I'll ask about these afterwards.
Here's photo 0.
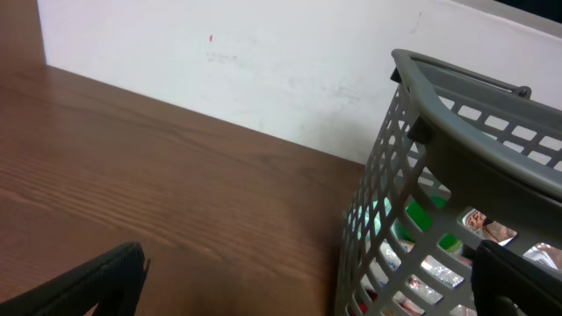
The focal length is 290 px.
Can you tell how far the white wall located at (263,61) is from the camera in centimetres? 57.0
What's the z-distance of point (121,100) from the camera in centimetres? 59.4
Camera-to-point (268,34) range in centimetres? 54.1
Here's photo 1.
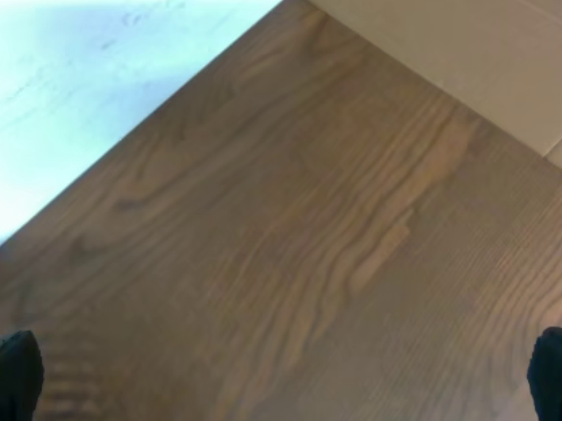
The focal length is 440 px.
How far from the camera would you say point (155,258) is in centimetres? 51.4
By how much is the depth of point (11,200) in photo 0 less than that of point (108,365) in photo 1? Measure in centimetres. 13.7
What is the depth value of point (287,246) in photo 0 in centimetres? 40.7
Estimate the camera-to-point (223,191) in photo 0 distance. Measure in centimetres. 46.4
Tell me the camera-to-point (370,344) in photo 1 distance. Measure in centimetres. 45.9
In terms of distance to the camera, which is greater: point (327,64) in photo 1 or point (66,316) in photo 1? point (327,64) in photo 1
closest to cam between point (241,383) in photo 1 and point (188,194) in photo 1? point (241,383) in photo 1
